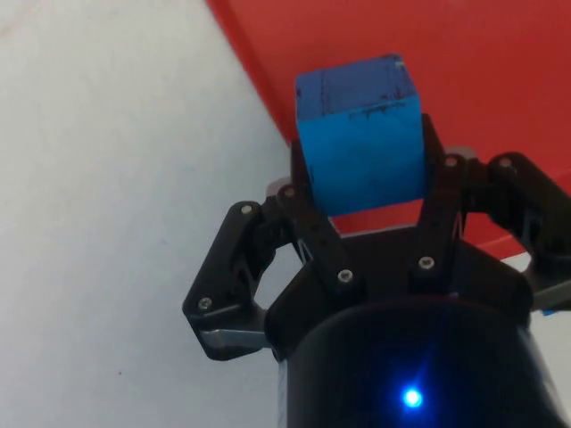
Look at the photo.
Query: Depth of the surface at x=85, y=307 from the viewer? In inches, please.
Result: Approximately 19.0 inches.
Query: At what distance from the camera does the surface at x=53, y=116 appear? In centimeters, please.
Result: Approximately 38.0 centimeters.
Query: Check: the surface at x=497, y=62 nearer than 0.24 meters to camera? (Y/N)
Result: N.
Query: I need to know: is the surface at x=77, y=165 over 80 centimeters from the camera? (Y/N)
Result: N.
